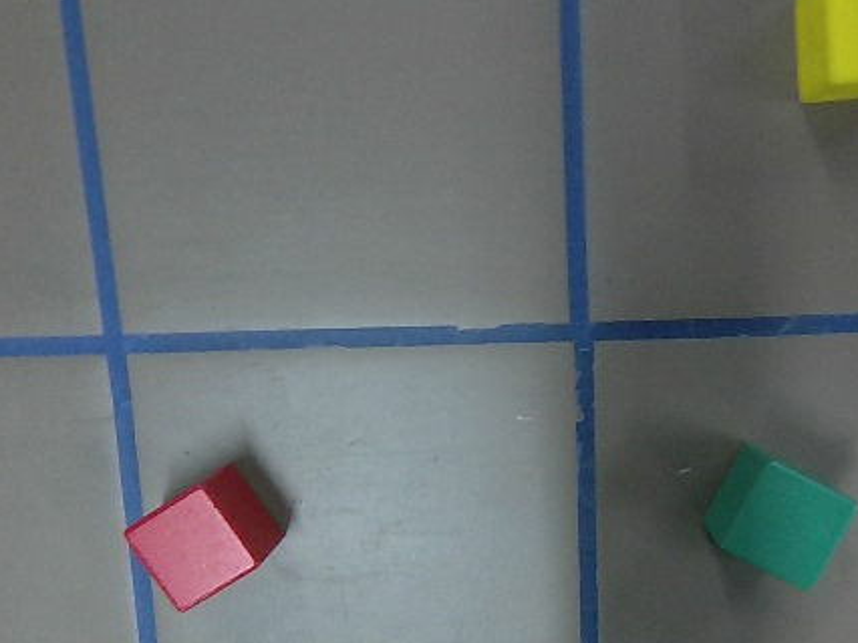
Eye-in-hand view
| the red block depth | 444mm |
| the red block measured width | 65mm |
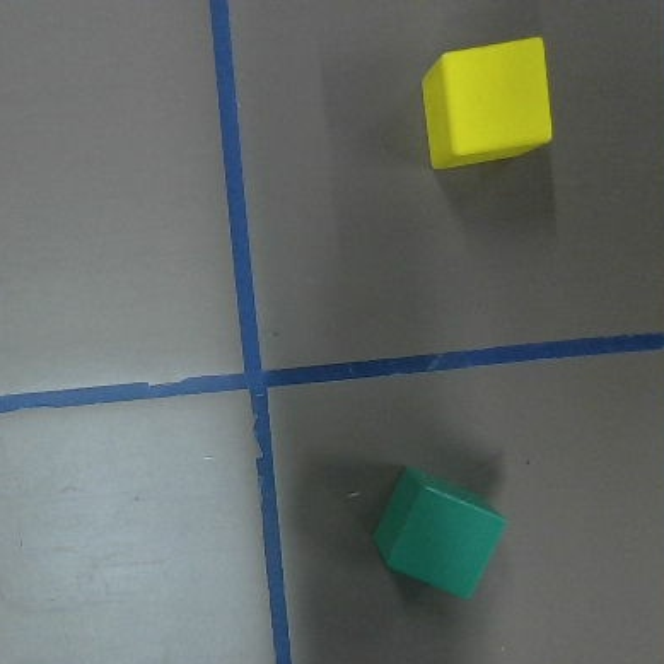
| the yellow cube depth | 386mm |
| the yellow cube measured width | 60mm |
